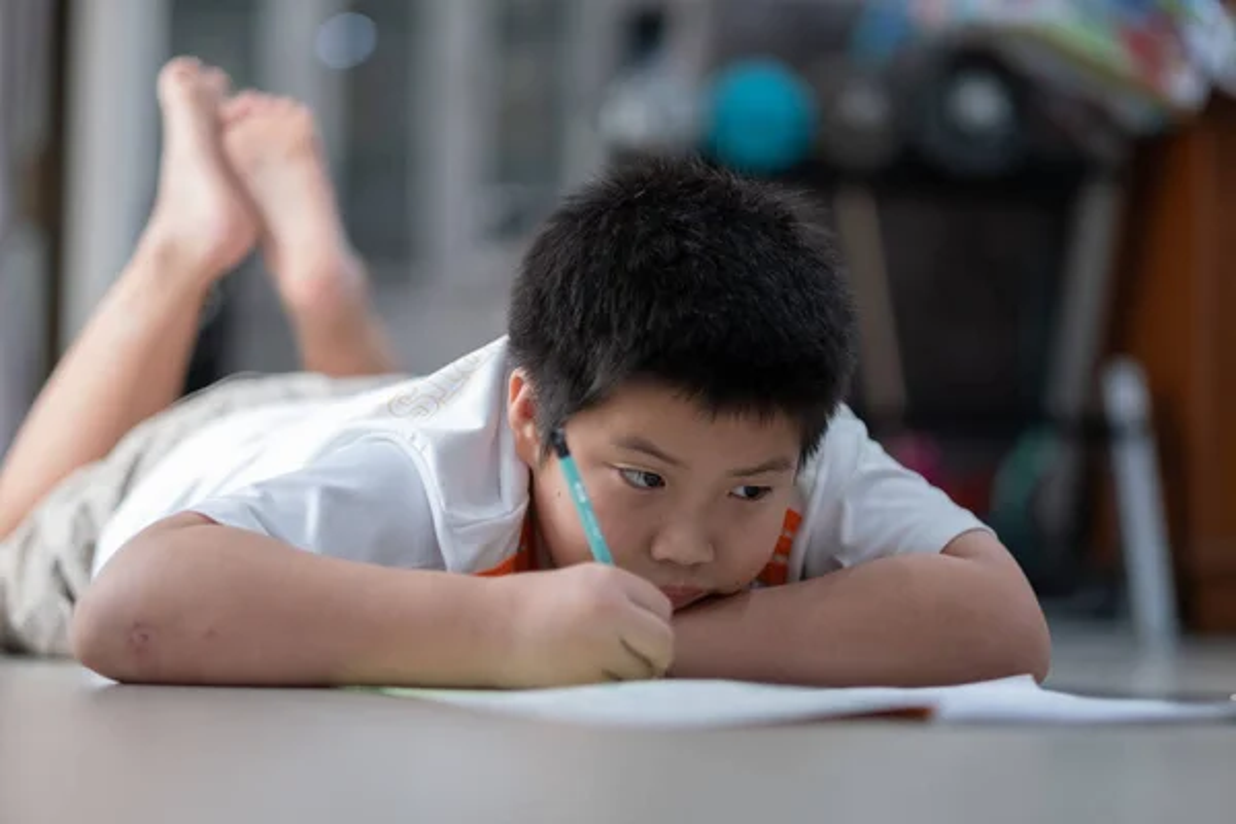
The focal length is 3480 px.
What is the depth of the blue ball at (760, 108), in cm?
457.0
